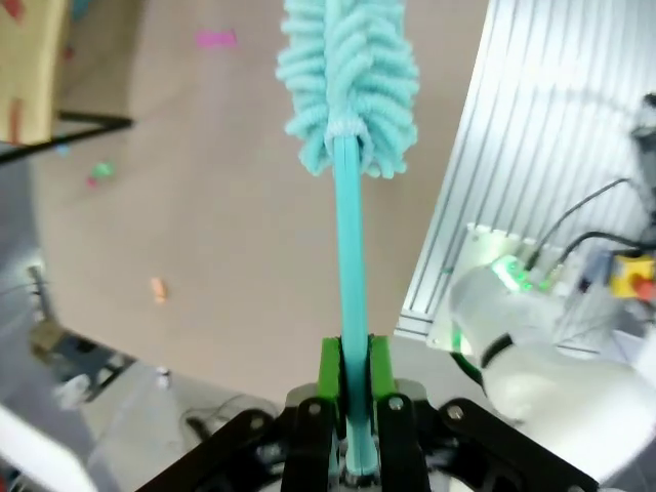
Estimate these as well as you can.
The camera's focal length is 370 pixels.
the spot at column 27, row 194 depth (centimeters): 149
the spot at column 488, row 227 camera distance (centimeters): 57
the spot at column 357, row 202 range from camera (centimeters): 13
camera-to-spot at column 356, row 105 distance (centimeters): 13
the spot at column 74, row 14 distance from lens (centimeters): 36
the spot at column 518, row 378 depth from viewpoint (centimeters): 38
the spot at column 258, row 377 distance from viewpoint (centimeters): 56
